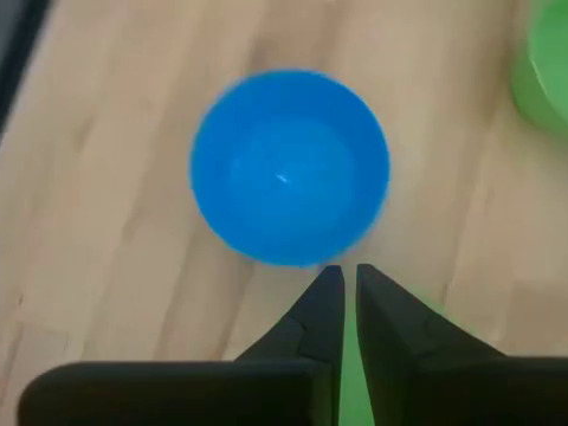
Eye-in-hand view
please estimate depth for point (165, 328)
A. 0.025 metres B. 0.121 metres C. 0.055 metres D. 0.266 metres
D
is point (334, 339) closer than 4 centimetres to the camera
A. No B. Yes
A
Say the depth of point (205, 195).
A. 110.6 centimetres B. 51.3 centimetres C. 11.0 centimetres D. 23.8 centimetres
D
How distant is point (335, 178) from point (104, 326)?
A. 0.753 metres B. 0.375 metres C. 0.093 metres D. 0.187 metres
D
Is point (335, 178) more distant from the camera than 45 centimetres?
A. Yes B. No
B
